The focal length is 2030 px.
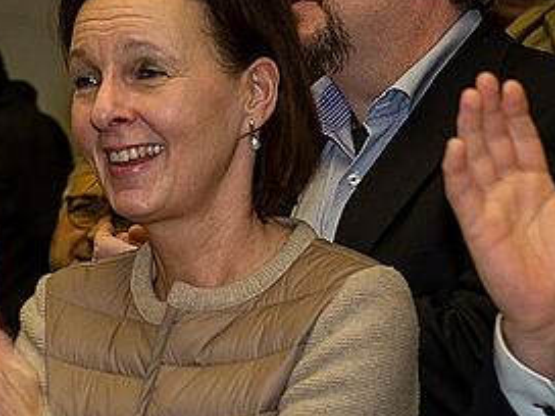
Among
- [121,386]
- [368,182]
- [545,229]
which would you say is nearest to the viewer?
[545,229]

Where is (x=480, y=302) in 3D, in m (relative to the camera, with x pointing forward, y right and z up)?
(2.44, 0.24, -0.11)

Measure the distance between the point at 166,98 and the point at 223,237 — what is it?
175 millimetres

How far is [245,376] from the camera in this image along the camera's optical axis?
2191 mm

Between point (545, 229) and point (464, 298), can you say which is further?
point (464, 298)

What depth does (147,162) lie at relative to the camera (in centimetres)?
231

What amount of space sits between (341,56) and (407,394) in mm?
765

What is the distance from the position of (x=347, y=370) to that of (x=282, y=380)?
0.08m

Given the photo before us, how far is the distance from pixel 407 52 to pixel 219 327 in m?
0.72

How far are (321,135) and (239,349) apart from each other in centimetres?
37

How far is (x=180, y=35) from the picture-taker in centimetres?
231

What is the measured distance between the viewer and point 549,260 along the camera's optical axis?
1883 millimetres

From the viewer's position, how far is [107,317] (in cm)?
236

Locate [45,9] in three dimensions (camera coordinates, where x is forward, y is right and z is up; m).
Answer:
(7.41, -0.85, 0.73)

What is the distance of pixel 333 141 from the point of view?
2850 millimetres

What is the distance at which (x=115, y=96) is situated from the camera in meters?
2.30

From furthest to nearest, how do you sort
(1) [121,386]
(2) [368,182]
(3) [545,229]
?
1. (2) [368,182]
2. (1) [121,386]
3. (3) [545,229]

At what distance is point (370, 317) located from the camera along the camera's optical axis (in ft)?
7.11

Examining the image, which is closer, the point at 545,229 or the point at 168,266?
the point at 545,229

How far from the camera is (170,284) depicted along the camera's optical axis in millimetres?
2351

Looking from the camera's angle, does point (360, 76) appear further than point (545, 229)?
Yes

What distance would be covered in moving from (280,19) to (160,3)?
0.55 feet

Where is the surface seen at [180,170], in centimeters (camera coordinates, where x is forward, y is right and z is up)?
(231, -11, 4)
